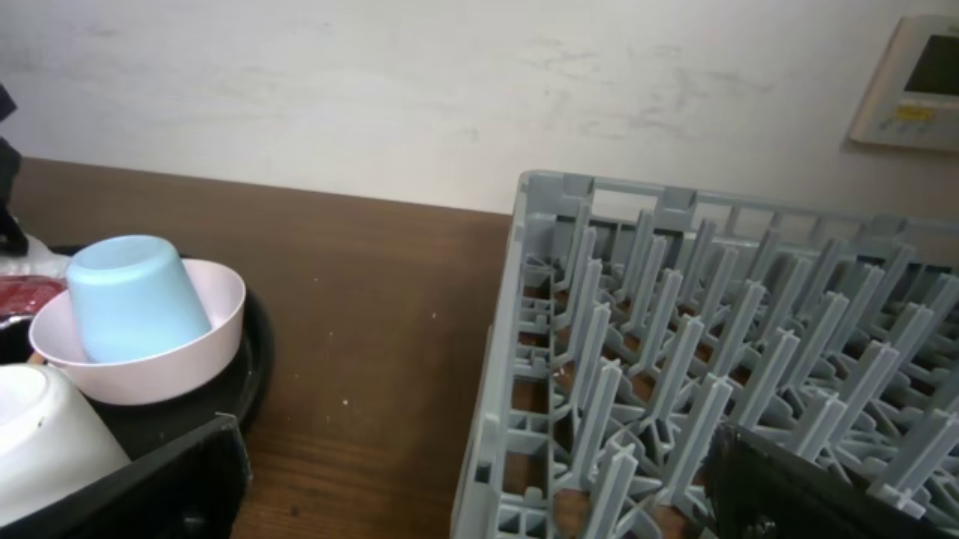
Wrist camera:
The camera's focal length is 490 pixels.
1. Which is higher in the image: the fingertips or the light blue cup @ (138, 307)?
the light blue cup @ (138, 307)
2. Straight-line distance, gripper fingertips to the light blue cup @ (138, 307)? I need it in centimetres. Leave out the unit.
27
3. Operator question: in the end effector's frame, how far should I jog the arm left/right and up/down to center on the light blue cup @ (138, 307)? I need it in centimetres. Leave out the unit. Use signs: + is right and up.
(-20, -7)
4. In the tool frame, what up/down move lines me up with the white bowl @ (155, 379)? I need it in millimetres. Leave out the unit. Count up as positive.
-105
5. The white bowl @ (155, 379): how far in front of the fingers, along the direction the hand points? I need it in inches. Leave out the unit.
6
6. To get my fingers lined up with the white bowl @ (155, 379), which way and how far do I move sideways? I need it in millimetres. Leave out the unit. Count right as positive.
-188
